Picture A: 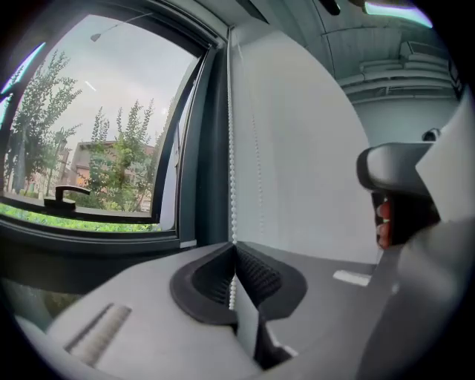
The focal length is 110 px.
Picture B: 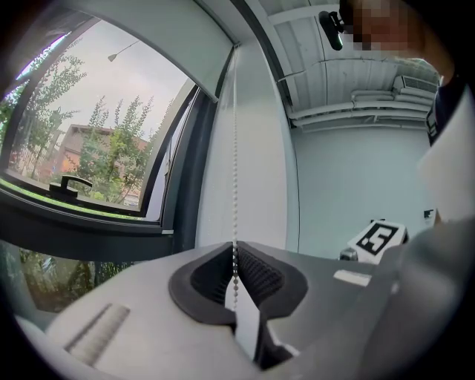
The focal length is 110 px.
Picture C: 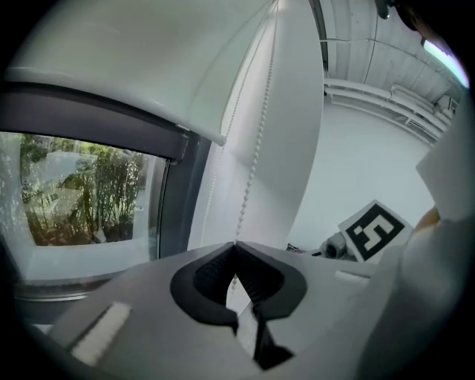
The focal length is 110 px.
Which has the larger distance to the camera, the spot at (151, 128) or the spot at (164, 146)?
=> The spot at (164, 146)
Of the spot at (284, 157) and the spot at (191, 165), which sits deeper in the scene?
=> The spot at (191, 165)
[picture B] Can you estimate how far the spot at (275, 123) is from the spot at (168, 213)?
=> Approx. 13.4 in
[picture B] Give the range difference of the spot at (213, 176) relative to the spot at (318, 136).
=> Approx. -48.1 in
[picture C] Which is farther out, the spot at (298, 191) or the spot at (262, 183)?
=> The spot at (262, 183)
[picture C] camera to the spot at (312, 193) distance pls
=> Approx. 50.2 in
